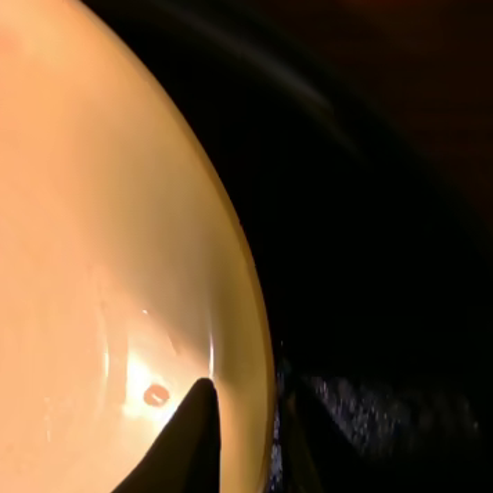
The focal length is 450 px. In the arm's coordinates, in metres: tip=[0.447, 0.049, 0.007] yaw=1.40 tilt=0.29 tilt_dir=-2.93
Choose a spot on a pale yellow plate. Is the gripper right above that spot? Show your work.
Pale yellow plate: at (29, 288)
Where the gripper would land: (238, 403)
Gap right in the picture ≈ -0.051 m
Gap up in the picture ≈ 0.022 m
Picture right, in the arm's axes = (cos(yaw), sin(yaw)) = (cos(1.40), sin(1.40)) = (0.170, 0.985)
Picture up, in the arm's axes = (-sin(yaw), cos(yaw)) = (-0.985, 0.170)
Move = gap right × picture right + gap up × picture up = -0.051 × (0.170, 0.985) + 0.022 × (-0.985, 0.170) = (-0.030, -0.046) m
Goal = tip + move = (0.447, 0.049) + (-0.030, -0.046) = (0.417, 0.003) m
Length of the move = √((-0.030)² + (-0.046)²) = 0.055 m
Lined up (within 0.02 m)? 0.055 ≥ 0.02, so no
